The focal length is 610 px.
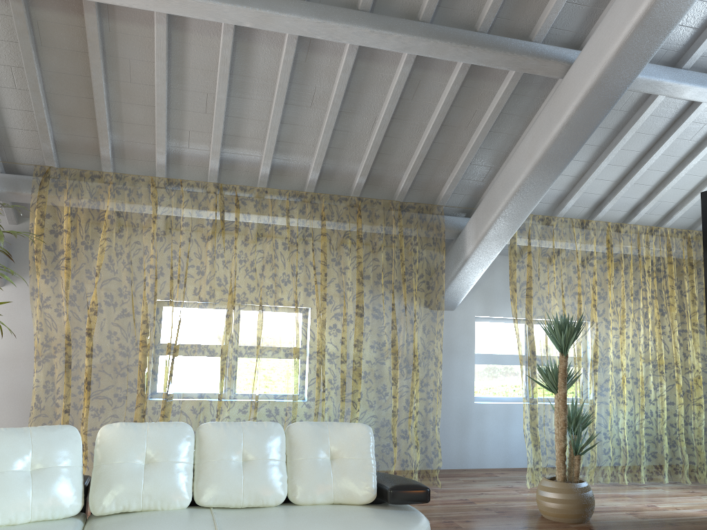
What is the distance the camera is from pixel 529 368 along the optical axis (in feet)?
54.1

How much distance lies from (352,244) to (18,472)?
8923 mm

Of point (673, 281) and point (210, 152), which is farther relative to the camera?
point (673, 281)

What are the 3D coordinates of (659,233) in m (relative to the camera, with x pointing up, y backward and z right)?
(0.66, -12.79, 6.38)

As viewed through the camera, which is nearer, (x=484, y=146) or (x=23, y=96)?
(x=23, y=96)

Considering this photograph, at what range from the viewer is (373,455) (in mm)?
3341

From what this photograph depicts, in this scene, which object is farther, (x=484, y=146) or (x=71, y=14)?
(x=484, y=146)

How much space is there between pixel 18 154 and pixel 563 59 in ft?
14.0

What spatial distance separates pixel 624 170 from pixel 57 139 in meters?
4.97

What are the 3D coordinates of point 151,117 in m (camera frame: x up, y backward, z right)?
(1.14, -4.72, -1.56)

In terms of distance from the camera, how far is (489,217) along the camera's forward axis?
5.31 metres

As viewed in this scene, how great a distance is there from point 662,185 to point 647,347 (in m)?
7.52

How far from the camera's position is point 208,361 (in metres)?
10.6

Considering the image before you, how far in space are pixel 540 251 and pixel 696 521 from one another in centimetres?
748

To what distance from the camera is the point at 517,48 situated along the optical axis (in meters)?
4.25

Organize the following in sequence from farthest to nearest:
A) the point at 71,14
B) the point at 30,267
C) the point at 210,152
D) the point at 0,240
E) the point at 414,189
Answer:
1. the point at 30,267
2. the point at 414,189
3. the point at 210,152
4. the point at 71,14
5. the point at 0,240

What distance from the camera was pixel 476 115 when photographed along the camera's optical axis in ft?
16.4

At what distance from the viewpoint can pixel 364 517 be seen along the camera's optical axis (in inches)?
118

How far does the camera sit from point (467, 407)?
649 centimetres

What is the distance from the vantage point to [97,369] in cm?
1037

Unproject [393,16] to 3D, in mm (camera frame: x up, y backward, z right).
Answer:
(1689, -4166, 275)

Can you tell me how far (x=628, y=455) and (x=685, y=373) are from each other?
2659mm

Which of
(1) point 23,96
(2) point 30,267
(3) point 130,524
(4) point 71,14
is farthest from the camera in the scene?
(2) point 30,267
